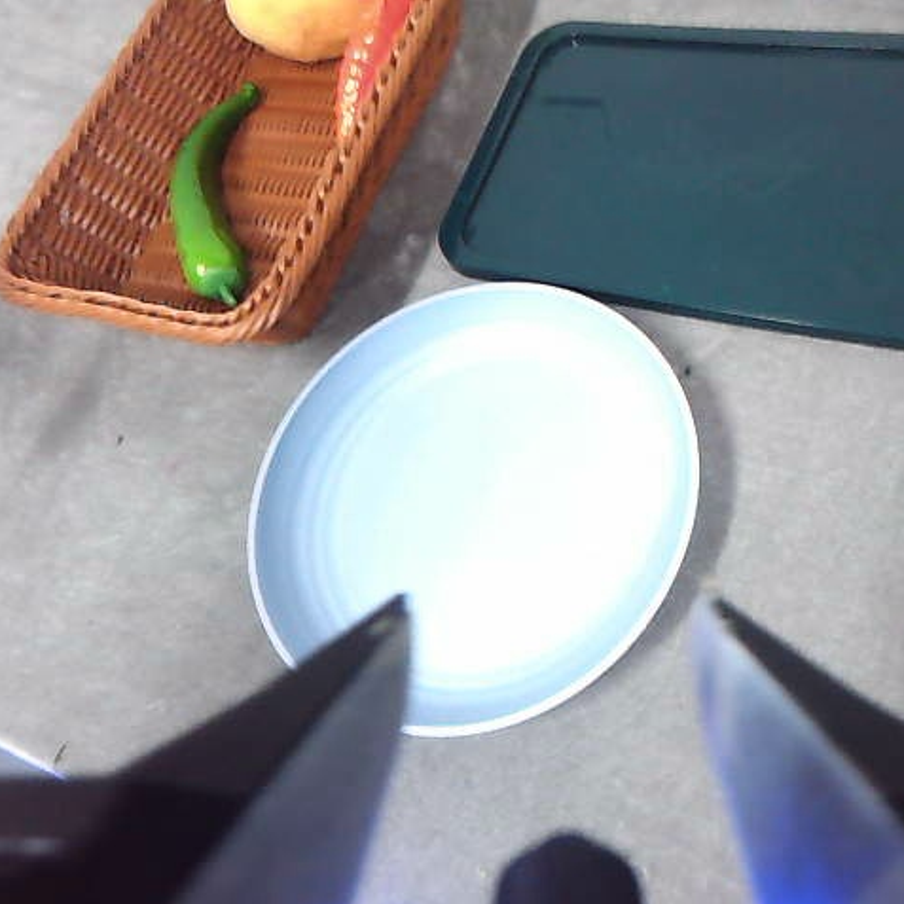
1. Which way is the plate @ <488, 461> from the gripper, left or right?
left
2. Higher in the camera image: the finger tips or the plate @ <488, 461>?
the plate @ <488, 461>
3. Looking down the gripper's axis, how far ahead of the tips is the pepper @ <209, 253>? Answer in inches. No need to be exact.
12 in
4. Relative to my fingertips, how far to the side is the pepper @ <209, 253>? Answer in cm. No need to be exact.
left 17 cm
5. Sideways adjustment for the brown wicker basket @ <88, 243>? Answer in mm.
left 255 mm
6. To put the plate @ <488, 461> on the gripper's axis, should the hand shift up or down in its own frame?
down
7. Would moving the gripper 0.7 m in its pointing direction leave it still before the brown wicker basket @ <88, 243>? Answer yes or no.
no
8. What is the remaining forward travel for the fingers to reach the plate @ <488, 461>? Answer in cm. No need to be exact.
24 cm
